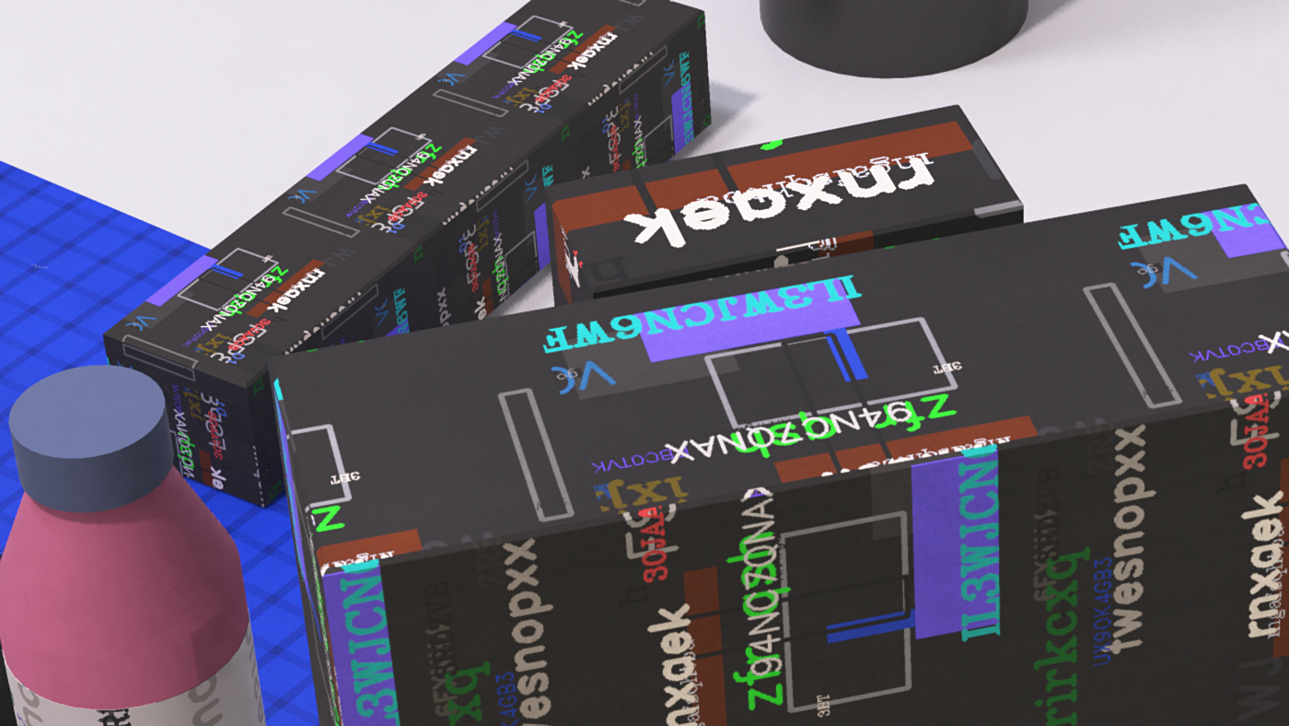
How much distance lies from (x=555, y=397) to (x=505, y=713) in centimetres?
5.0

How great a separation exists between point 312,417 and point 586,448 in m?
0.04

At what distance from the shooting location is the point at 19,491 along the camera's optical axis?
0.97 metres

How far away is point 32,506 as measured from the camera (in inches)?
30.19

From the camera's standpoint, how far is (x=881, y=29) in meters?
1.09

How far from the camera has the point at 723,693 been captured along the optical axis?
2.031 feet

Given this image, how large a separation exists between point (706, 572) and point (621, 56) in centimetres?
45.1

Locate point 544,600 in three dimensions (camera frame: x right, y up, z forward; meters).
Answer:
(-0.015, -0.036, 0.601)

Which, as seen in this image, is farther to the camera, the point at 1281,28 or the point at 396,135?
the point at 1281,28

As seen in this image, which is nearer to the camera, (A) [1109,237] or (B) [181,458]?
(A) [1109,237]

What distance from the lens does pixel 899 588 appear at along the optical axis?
0.61 meters

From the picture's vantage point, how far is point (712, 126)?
1081 mm

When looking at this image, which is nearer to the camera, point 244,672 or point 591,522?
point 591,522

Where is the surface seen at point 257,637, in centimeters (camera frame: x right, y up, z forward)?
(-8.9, -6.3, 91.5)

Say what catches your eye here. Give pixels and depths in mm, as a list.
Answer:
- box [414, 217]: 985 mm

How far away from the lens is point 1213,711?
0.65 m

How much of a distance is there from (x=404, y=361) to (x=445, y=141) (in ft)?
1.27

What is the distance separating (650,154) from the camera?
1.06 m
